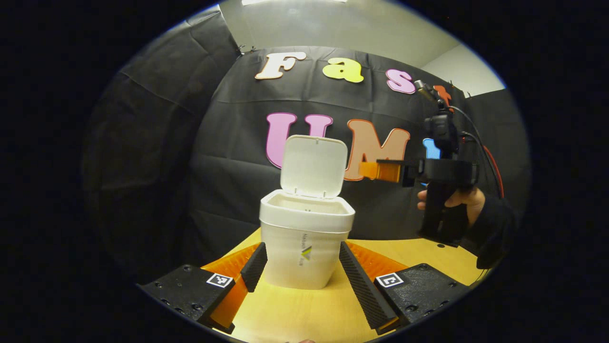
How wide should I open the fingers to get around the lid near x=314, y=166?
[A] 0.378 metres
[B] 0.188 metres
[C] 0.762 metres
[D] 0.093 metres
[B]
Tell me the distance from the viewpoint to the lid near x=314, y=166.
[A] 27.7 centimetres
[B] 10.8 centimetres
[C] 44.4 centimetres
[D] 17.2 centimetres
[C]
